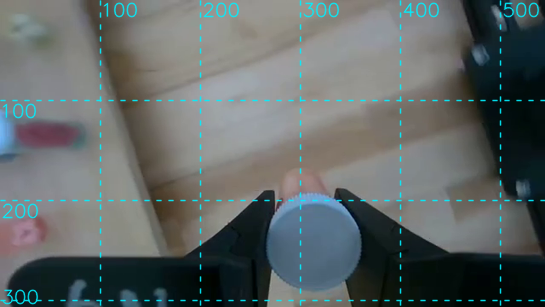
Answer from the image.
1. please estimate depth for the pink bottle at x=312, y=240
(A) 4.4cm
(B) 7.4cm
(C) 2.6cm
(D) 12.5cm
(B)
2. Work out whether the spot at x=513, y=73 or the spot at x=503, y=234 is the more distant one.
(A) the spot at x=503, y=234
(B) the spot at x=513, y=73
(A)
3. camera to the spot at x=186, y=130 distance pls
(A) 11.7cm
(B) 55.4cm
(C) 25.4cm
(C)
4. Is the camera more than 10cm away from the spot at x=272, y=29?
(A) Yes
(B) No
(A)
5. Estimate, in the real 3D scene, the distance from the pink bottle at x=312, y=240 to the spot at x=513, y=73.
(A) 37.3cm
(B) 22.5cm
(B)
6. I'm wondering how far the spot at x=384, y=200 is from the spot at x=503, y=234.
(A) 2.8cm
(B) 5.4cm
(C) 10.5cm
(C)
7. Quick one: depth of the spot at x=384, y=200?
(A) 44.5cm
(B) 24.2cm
(B)
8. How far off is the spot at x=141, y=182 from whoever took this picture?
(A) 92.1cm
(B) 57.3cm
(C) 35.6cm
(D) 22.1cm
(D)
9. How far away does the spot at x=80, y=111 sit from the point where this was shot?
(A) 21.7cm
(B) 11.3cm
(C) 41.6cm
(A)
